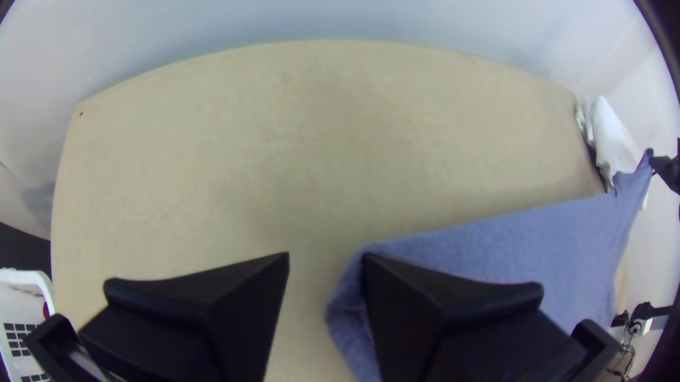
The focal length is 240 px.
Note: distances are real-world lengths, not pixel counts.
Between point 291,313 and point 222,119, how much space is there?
17.5 cm

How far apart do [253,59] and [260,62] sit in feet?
0.034

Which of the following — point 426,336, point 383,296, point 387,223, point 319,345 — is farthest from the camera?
point 387,223

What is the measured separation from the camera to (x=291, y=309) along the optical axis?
16.2 cm

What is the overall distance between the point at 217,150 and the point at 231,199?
1.87 inches

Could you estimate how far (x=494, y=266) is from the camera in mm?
158

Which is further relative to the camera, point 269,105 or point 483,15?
point 483,15

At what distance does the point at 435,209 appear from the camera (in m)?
0.201

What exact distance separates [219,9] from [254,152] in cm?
19.2

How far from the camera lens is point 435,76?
0.857ft

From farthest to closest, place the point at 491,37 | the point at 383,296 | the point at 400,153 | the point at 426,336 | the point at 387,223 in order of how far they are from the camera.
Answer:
the point at 491,37 → the point at 400,153 → the point at 387,223 → the point at 383,296 → the point at 426,336

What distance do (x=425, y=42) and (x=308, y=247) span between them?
0.379 meters

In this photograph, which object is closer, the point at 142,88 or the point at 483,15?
the point at 142,88

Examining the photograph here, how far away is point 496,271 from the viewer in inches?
6.23

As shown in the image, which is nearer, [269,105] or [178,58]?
[269,105]

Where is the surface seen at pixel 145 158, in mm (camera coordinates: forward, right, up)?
(183, -166, 35)

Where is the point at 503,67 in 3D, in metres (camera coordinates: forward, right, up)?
(0.316, 0.339, 0.241)

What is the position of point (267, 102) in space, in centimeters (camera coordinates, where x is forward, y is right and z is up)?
(21.5, -5.2, 8.8)

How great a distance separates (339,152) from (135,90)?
25.3 centimetres

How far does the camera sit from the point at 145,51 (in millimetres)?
209

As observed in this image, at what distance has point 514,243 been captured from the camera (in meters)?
0.168

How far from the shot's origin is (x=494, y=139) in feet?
0.794

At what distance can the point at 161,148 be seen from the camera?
0.188 m
